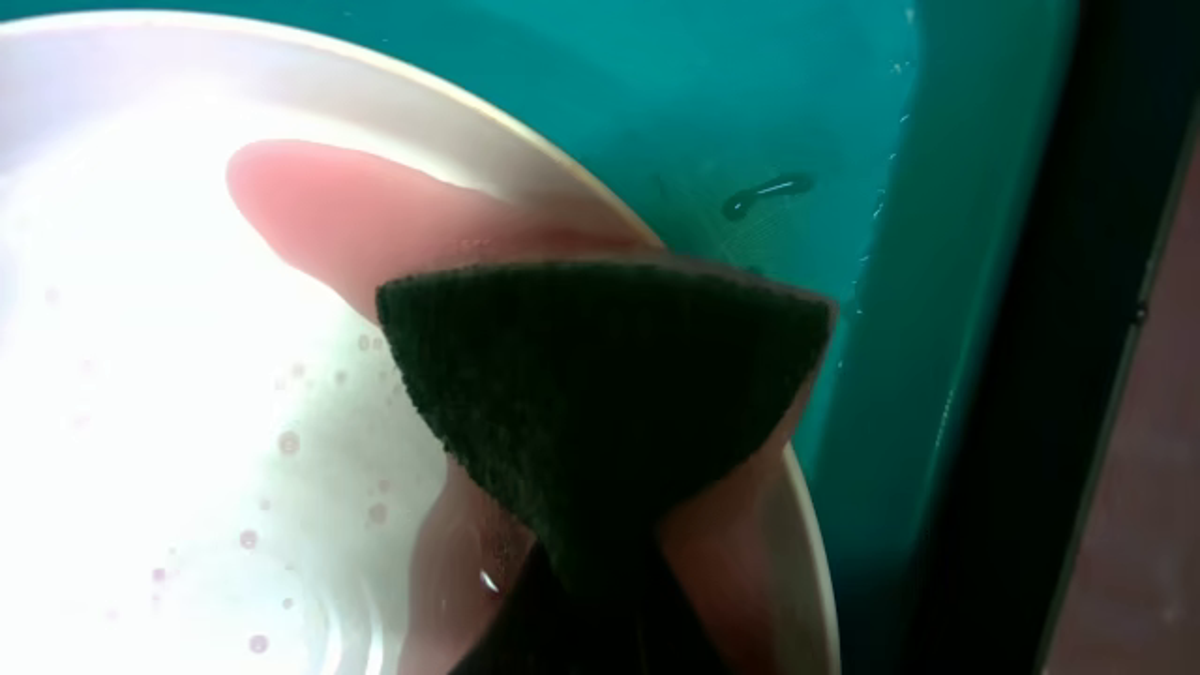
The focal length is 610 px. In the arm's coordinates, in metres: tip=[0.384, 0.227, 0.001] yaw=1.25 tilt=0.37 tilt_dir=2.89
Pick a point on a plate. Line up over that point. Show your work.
Plate: at (222, 477)
Where the gripper would land: (593, 558)
Error right in the image ≈ -0.061 m
Error up in the image ≈ 0.011 m
Image right, in the arm's axes = (cos(yaw), sin(yaw)) = (cos(1.25), sin(1.25)) = (0.315, 0.949)
Image up, in the arm's axes = (-sin(yaw), cos(yaw)) = (-0.949, 0.315)
Move = error right · image right + error up · image up = -0.061 · (0.315, 0.949) + 0.011 · (-0.949, 0.315) = (-0.030, -0.054) m
Goal = tip + move = (0.384, 0.227) + (-0.030, -0.054) = (0.354, 0.173) m
Distance to move = √((-0.030)² + (-0.054)²) = 0.062 m
Lined up already (within 0.02 m)? 0.062 ≥ 0.02, so no
